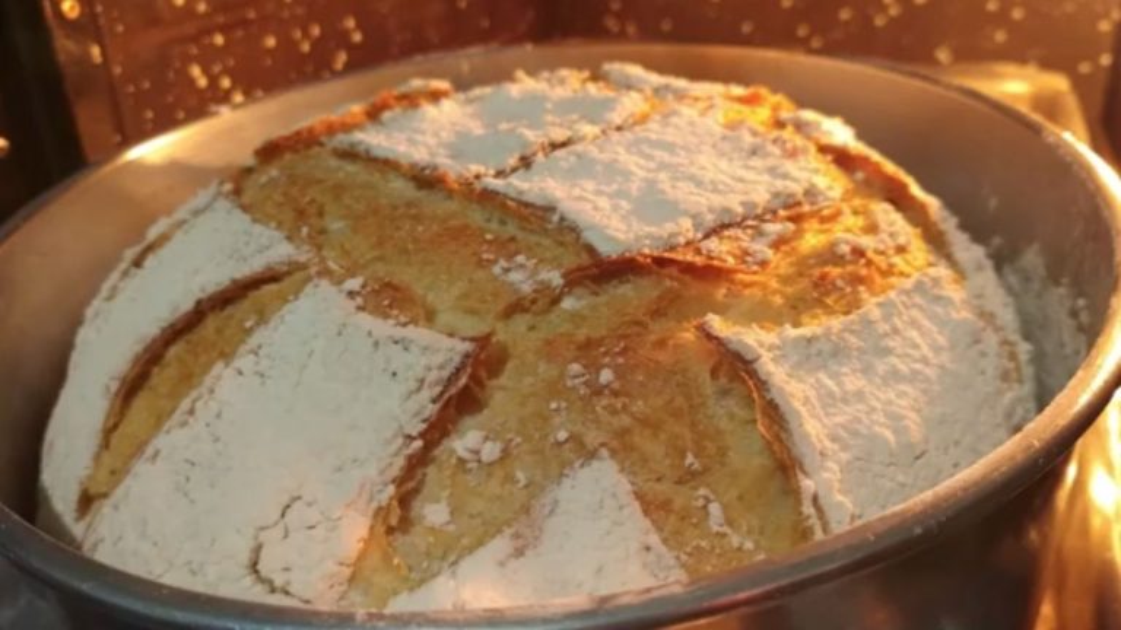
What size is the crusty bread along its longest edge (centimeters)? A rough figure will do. 21
